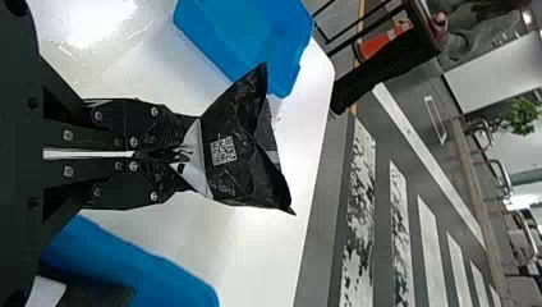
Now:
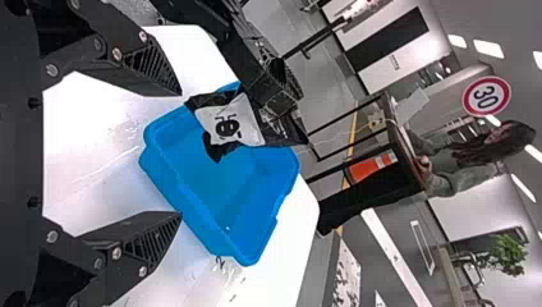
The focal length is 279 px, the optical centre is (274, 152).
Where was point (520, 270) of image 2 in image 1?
[531, 129]
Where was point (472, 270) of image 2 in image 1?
[482, 136]
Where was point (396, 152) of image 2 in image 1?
[410, 15]
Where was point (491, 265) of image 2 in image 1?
[502, 129]
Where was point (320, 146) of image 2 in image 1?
[328, 24]
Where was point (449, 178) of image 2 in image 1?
[466, 35]
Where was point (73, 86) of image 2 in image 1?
out of view
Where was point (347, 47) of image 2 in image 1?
out of view
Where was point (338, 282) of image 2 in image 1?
[355, 154]
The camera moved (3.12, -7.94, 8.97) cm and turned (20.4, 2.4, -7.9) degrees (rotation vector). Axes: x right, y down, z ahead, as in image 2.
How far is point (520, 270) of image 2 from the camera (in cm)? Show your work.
Match in image 1: (531, 129)
Lens distortion: small
With the camera's turn undone = (531, 129) rotated by (-20.4, -2.4, 7.9) degrees = (518, 265)
Shift in y = 265 - 270 = -5 px, too small to triangulate
Depth ≈ 536.3 cm
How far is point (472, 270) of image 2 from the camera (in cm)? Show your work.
Match in image 1: (482, 136)
Lens distortion: small
With the camera's turn undone = (482, 136) rotated by (-20.4, -2.4, 7.9) degrees = (470, 266)
Shift in y = 266 - 270 = -4 px, too small to triangulate
Depth ≈ 574.1 cm
